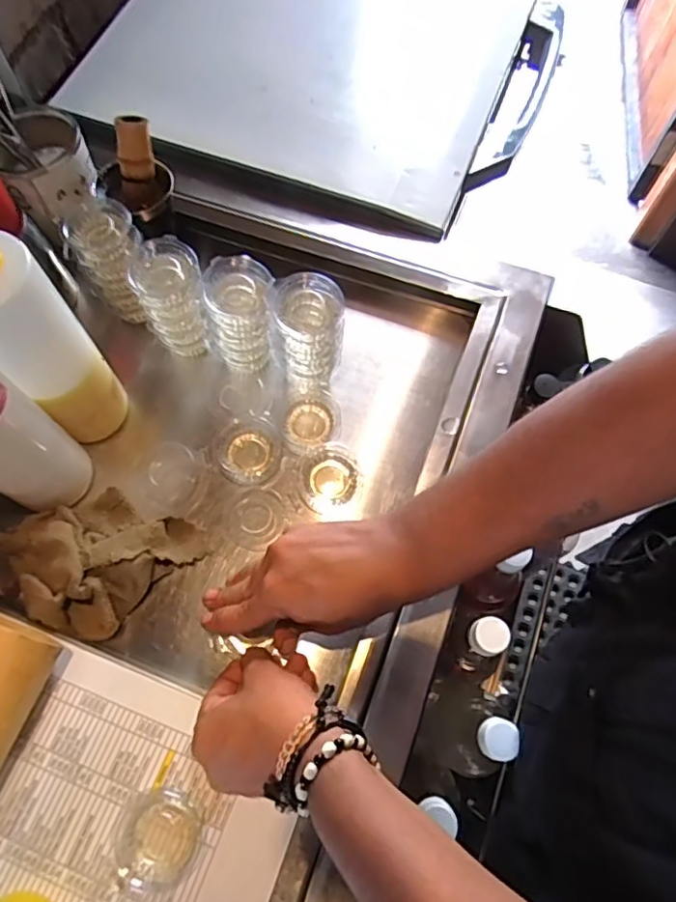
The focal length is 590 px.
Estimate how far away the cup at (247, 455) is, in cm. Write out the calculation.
Edges: (213, 449), (281, 449)
Real span ≈ 6.2 cm
Span in the image = 281 - 213 = 68 px
Distance = focal length * real span / span in the image = 590 * 6.2 / 68 = 53.8 cm
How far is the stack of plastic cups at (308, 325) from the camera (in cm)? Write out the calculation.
Edges: (308, 271), (308, 390)
Real span ≈ 10.4 cm
Span in the image = 390 - 271 = 119 px
Distance = focal length * real span / span in the image = 590 * 10.4 / 119 = 51.6 cm
